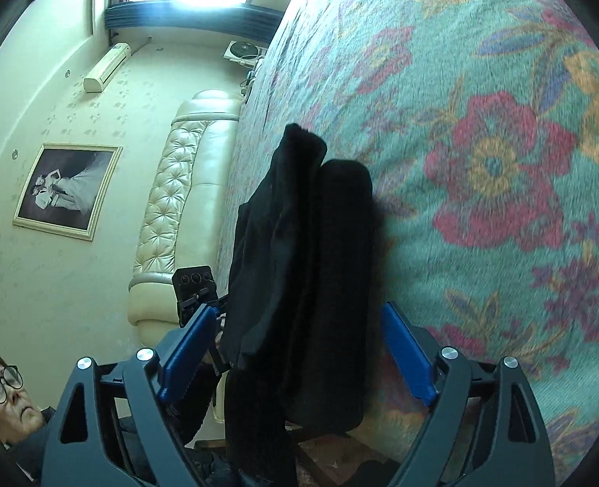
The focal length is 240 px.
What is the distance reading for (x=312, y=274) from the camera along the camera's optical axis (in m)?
0.137

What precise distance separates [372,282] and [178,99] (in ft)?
8.602

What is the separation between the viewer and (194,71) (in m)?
2.016

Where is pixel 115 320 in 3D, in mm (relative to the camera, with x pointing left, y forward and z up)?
(1338, 1264, -564)

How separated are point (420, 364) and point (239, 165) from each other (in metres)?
1.136

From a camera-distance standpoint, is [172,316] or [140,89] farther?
[140,89]

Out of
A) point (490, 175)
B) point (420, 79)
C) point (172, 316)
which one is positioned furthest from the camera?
point (172, 316)

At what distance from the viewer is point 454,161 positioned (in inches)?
3.51

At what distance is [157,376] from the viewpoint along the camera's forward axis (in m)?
0.060

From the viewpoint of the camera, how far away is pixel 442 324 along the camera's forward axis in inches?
3.56

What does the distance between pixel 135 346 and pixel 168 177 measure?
125.5 centimetres

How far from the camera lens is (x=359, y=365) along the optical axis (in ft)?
0.398

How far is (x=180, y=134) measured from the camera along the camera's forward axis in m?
1.557

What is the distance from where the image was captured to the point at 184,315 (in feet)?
1.162

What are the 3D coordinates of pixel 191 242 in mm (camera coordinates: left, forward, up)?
(671, 1364, 6)

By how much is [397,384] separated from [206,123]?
1.960 metres

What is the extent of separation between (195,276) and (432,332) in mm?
440

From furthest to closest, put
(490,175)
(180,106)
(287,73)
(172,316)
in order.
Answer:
1. (180,106)
2. (172,316)
3. (287,73)
4. (490,175)

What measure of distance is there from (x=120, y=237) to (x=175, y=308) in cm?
79.2

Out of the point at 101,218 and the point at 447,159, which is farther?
the point at 101,218

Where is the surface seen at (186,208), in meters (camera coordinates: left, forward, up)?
(0.743, 1.420, 0.231)

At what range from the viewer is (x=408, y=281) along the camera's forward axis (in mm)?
115

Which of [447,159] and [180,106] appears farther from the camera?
[180,106]
